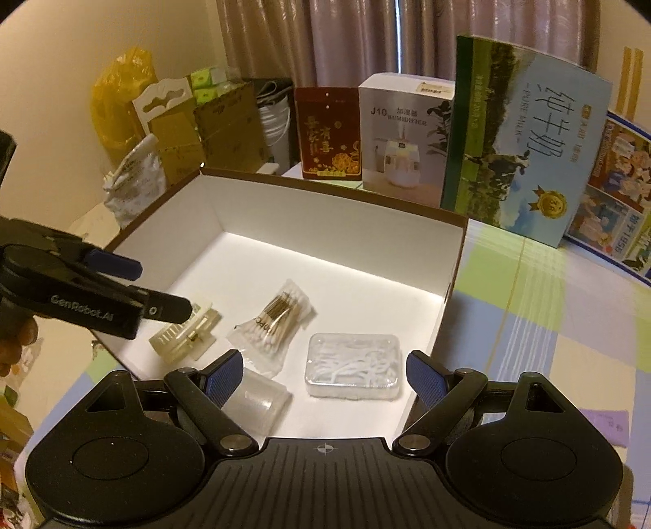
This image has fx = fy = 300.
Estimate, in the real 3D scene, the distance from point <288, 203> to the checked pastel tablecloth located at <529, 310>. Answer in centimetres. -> roughly 31.5 centimeters
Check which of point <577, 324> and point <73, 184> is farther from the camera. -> point <73, 184>
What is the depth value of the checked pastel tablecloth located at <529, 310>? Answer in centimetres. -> roughly 30.6 centimeters
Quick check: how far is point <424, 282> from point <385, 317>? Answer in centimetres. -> roughly 5.9 centimeters
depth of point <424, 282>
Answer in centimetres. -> roughly 32.8 centimeters
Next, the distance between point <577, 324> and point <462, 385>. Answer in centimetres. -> roughly 33.9 centimeters
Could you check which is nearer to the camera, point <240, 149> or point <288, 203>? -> point <288, 203>
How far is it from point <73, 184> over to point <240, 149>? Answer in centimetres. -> roughly 89.1 centimeters
